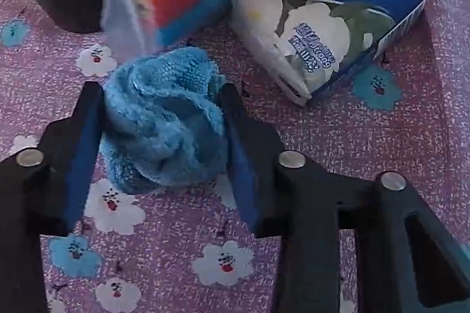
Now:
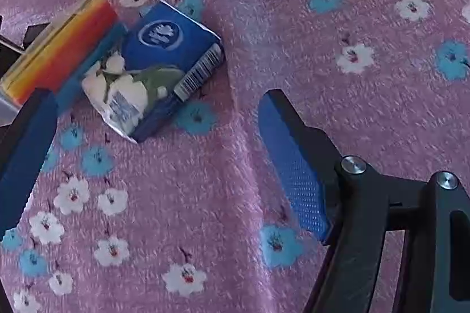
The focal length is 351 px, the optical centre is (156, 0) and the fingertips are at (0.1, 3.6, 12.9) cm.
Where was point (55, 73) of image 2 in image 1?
out of view
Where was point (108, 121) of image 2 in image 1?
[280, 64]
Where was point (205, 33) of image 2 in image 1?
out of view
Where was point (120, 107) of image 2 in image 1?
[307, 47]
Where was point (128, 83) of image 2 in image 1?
[321, 15]
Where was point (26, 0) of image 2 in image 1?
out of view
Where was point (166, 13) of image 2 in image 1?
out of view
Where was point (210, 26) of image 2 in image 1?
out of view
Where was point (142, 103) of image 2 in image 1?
[341, 49]
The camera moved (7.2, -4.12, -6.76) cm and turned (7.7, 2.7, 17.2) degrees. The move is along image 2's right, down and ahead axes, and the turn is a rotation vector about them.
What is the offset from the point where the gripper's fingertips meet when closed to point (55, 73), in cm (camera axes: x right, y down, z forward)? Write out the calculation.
Match in image 1: out of view, so can't triangulate
Depth ≈ 19.1 cm
Right of the camera ≈ -5.8 cm
Down from the camera ≈ 4.2 cm
From the fingertips = (right, down, depth) - fingertips = (-5.8, 4.2, 19.1) - (0.1, 3.6, 12.9) = (-5.9, 0.6, 6.2) cm
Between the fingers? no
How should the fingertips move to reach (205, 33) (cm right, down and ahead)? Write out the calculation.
Match in image 1: out of view, so can't triangulate
Depth ≈ 19.3 cm
Right of the camera = (x - centre x) × depth / focal length = (205 - 156) × 19.3 / 351 = 2.7 cm
Down from the camera = (y - centre y) × depth / focal length = (33 - 0) × 19.3 / 351 = 1.8 cm
From the fingertips = (right, down, depth) - fingertips = (2.7, 1.8, 19.3) - (0.1, 3.6, 12.9) = (2.6, -1.8, 6.4) cm
Between the fingers? no
